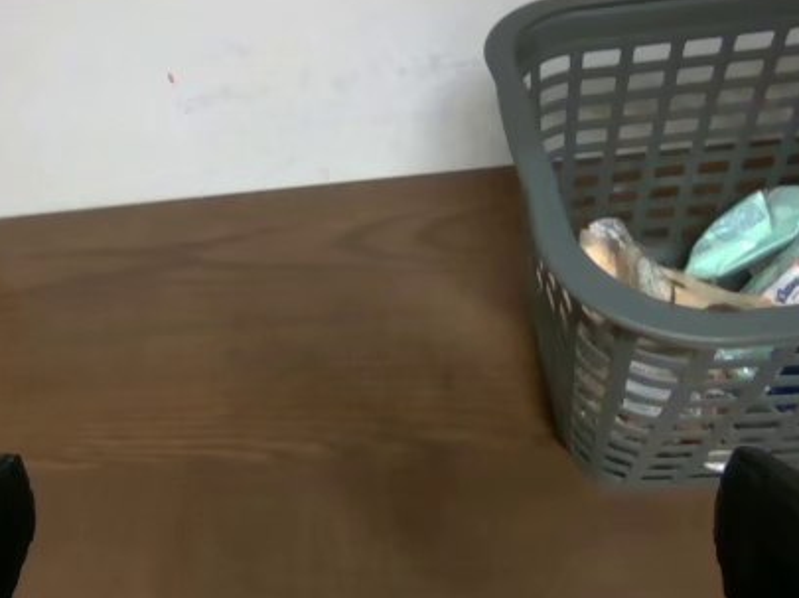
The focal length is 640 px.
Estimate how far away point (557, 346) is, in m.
0.446
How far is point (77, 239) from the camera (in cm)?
78.2
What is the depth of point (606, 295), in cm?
28.2
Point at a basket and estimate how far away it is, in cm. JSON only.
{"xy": [681, 85], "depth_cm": 48.1}
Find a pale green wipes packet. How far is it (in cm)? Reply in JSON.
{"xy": [756, 227], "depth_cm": 51.4}
